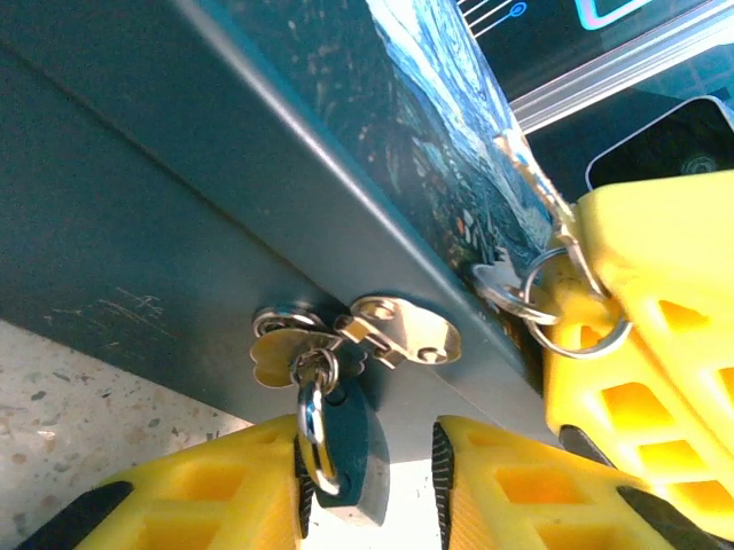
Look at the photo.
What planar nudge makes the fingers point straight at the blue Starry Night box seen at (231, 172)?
15mm left, 61mm up

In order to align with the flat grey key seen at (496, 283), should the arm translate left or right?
right

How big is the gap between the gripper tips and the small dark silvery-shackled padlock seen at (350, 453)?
11mm

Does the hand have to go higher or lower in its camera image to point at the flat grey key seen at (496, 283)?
up

